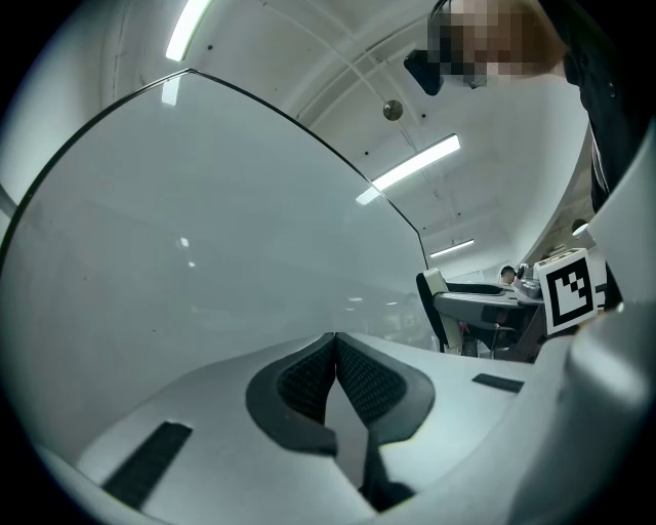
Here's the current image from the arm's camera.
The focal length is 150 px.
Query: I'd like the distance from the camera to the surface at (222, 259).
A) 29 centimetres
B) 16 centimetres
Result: B
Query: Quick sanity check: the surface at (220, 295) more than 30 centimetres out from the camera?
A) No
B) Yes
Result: A
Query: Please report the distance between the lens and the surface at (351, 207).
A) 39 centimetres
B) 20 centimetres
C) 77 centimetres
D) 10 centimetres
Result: A
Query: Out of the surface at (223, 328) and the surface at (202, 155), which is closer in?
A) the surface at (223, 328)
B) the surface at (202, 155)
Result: A
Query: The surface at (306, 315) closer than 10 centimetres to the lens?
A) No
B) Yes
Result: A
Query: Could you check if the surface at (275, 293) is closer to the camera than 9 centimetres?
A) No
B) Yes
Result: A
